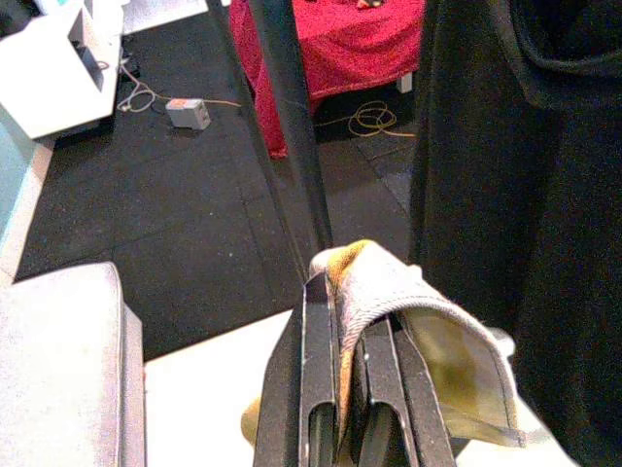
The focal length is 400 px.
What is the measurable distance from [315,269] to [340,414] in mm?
56

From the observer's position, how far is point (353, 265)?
0.102 metres

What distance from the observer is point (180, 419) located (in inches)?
35.38

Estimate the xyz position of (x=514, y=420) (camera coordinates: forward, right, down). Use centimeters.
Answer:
(8.3, 4.2, 4.0)

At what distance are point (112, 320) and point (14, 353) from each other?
16.1 cm

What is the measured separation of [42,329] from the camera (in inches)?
27.73

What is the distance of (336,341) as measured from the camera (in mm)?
78

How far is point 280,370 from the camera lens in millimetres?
77

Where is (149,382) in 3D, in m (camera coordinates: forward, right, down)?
(0.969, -0.411, 0.371)

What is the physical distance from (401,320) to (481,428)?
0.033 metres

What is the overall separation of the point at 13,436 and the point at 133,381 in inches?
7.25

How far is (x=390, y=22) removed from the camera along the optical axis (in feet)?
3.809

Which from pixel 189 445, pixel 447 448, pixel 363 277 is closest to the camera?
pixel 447 448

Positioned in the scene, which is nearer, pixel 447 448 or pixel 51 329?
pixel 447 448

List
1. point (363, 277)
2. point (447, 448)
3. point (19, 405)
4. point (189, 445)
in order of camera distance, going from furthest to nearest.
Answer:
point (189, 445), point (19, 405), point (363, 277), point (447, 448)

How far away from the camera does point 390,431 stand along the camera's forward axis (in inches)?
2.60

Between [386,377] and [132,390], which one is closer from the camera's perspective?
[386,377]

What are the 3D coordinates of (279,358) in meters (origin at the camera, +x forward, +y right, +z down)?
(0.080, -0.007, 0.026)

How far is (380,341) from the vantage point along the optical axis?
0.076 meters

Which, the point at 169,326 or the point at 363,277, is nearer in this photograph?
the point at 363,277

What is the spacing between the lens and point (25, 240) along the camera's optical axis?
133.9 cm

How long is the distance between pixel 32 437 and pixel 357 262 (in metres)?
0.709
